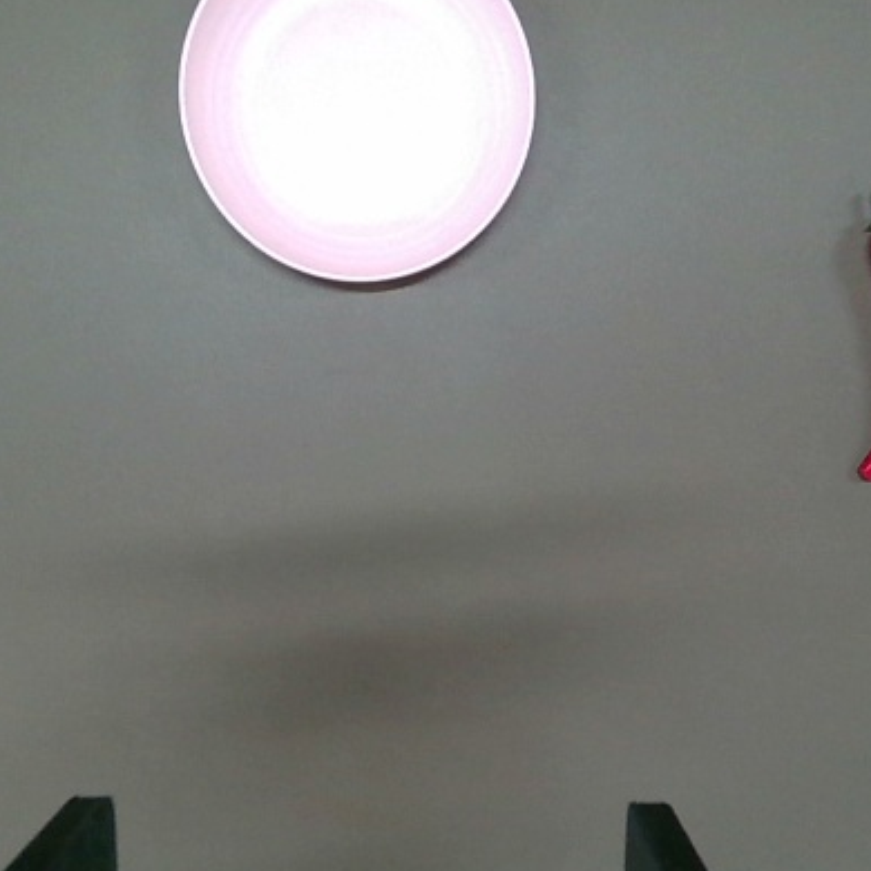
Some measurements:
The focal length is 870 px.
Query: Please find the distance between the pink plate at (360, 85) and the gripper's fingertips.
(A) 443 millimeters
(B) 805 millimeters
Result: (A) 443 millimeters
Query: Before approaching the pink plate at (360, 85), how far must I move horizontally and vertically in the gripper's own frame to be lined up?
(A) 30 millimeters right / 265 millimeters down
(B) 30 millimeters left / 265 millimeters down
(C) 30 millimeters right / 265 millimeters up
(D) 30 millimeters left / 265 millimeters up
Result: (D) 30 millimeters left / 265 millimeters up
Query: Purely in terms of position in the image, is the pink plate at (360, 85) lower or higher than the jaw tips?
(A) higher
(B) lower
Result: (A) higher
